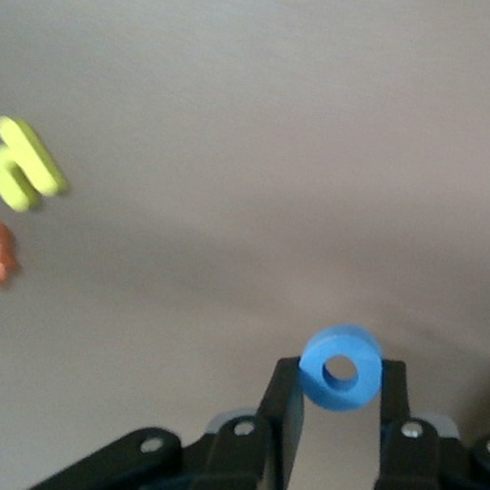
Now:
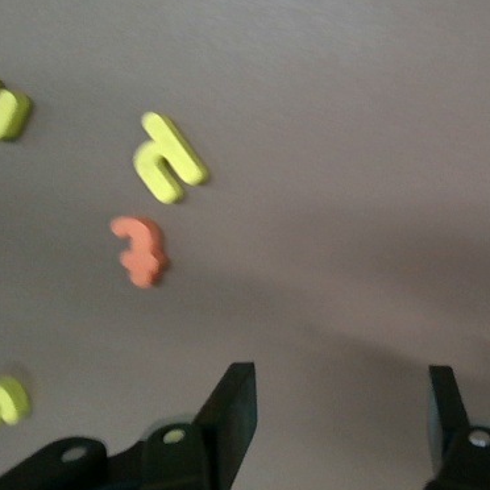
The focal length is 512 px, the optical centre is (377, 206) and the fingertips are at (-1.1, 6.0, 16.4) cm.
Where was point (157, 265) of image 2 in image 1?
[5, 270]
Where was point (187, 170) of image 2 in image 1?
[43, 180]
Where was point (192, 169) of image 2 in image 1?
[49, 179]
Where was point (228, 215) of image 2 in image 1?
[83, 227]
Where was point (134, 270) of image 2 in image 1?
out of view
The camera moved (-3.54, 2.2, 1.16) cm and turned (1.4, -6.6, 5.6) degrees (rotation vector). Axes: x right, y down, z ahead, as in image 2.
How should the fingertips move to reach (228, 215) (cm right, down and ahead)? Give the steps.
Same point in image 1: (83, 227)
Lens distortion: small
With the camera's turn undone = (83, 227) rotated by (-1.4, 6.6, -5.6) degrees = (160, 262)
Shift in x = 160 - 228 = -68 px
Pixels from centre = 160 - 377 = -217 px
Depth = (focal length * move right - pixels from centre * move ahead) / shift = (512 * (-3.54) - (-217) * 1.16) / (-68) = (-1812.48 - (-251.72)) / (-68) = -1560.76 / (-68) = 23.0 cm
Right of the camera = (x - centre x) * depth / focal length = (228 - 377) * 23.0 / 512 = -6.7 cm
Down from the camera = (y - centre y) * depth / focal length = (215 - 206) * 23.0 / 512 = 0.4 cm
From the fingertips = (right, down, depth) - fingertips = (-6.7, 0.4, 23.0) - (-1.1, 6.0, 16.4) = (-5.6, -5.6, 6.6) cm
If I closed now, would that point be between the fingertips? no
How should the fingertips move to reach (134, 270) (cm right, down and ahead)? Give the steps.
Same point in image 1: out of view, so can't triangulate
Estimated depth ≈ 22.3 cm
Right of the camera = (x - centre x) * depth / focal length = (134 - 377) * 22.3 / 512 = -10.6 cm
Down from the camera = (y - centre y) * depth / focal length = (270 - 206) * 22.3 / 512 = 2.8 cm
From the fingertips = (right, down, depth) - fingertips = (-10.6, 2.8, 22.3) - (-1.1, 6.0, 16.4) = (-9.5, -3.2, 5.9) cm
If I closed now, would that point be between the fingertips? no
